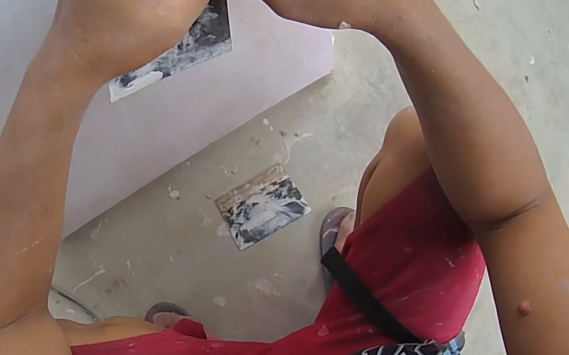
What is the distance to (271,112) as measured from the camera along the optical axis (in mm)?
644

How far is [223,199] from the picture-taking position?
0.628m

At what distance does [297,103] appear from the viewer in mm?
651

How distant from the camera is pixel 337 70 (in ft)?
2.194

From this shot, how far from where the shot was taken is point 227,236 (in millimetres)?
625

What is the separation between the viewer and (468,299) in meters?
0.382

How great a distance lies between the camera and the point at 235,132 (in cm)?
63.5

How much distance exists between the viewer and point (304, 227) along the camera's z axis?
64.4 cm
